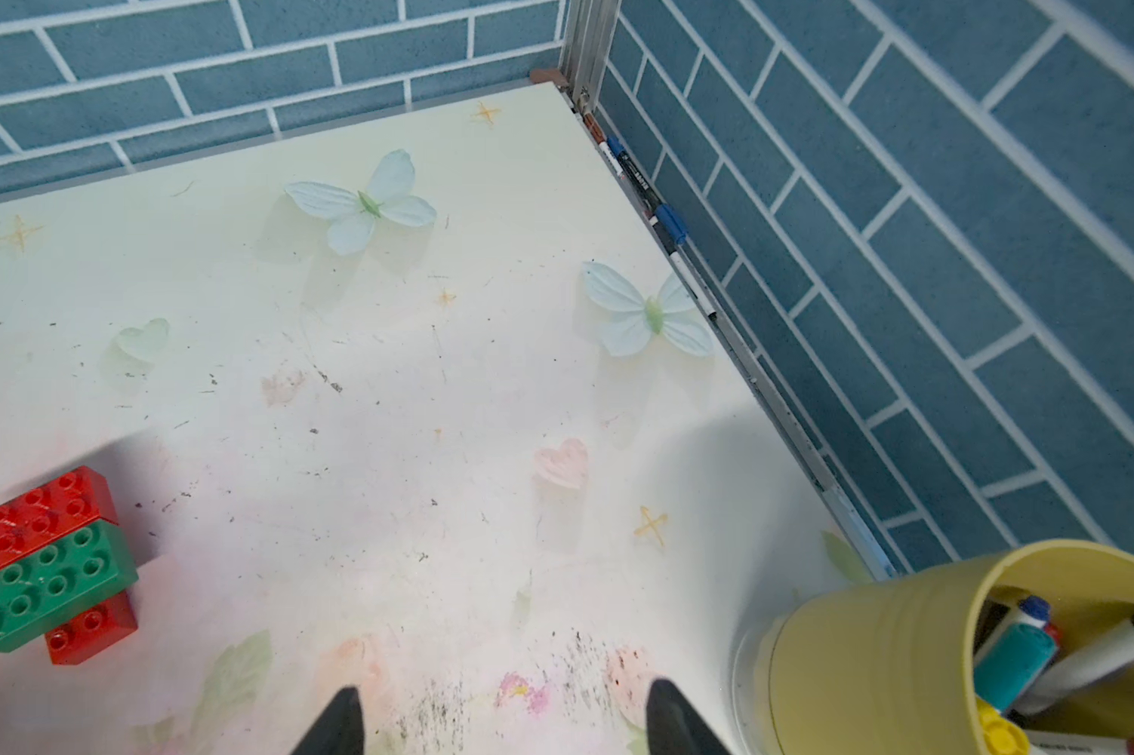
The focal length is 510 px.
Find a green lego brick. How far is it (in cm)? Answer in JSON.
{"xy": [81, 571], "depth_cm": 26.4}
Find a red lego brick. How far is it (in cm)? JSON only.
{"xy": [71, 501], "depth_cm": 27.8}
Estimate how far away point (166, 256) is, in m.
0.390
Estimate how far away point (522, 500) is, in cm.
33.4
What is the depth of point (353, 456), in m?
0.337
